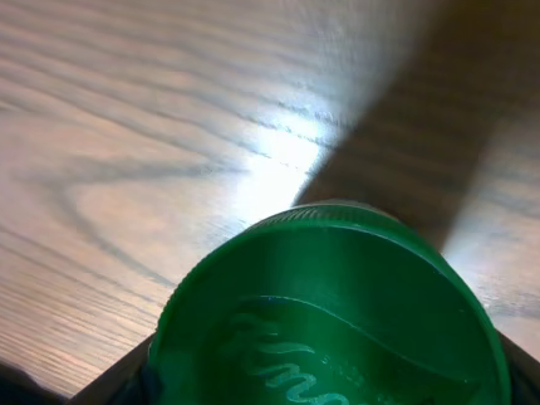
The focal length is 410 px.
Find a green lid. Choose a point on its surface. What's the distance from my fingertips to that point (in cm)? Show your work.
Where the fingertips would meet: pixel (313, 365), depth ≈ 9.5 cm
Green lid: pixel (327, 341), depth ≈ 7.0 cm
Forward = object depth - fingertip depth = 7.0 - 9.5 = -2.5 cm
Right of the fingertips ≈ 0.2 cm
Down from the fingertips ≈ -1.3 cm
Straight-line distance = √(forward² + right² + down²) = √((-2.5)² + 0.2² + (-1.3)²) = 2.8 cm
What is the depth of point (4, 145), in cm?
19.2
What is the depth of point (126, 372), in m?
0.070
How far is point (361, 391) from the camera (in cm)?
6.9
